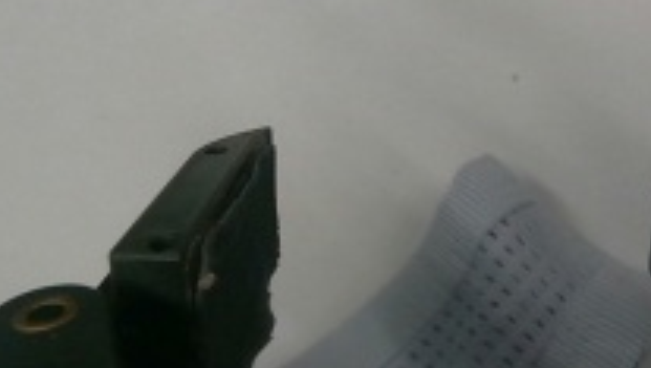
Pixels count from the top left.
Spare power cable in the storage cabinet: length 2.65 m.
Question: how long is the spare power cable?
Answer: 2.65 m

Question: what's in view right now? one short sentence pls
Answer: A light grey-blue knitted item, possibly a sock, lies on a pale surface, with part of a dark gripper at the lower left.

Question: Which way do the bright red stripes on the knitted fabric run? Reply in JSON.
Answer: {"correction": "the knitted fabric has no bright red stripes; it is pale grey-blue with rows of small dark marks"}

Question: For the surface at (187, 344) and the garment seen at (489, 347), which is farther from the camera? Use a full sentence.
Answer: Comparing the surface at (187, 344) with the garment seen at (489, 347), the object at greater depth is the garment seen at (489, 347).

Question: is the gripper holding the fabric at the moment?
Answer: No, it isn't.

